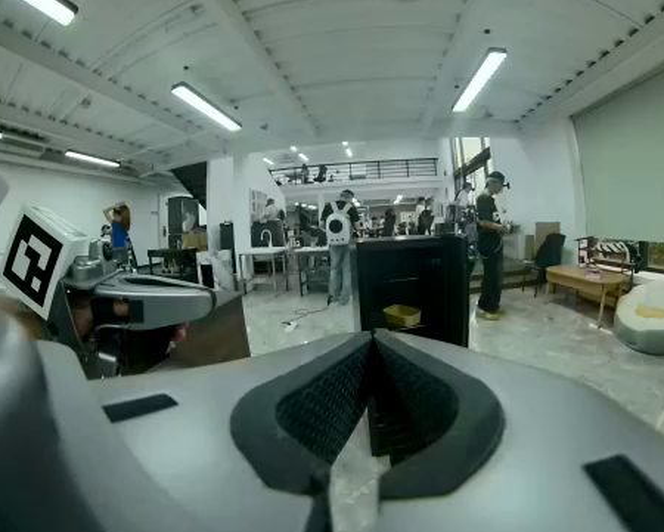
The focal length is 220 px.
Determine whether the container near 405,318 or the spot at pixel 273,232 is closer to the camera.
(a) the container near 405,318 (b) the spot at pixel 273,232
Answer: a
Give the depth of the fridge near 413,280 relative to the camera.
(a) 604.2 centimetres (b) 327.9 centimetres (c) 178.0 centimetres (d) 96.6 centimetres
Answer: d
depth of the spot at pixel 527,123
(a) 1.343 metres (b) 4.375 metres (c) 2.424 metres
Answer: c
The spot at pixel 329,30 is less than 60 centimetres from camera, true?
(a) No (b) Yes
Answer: a
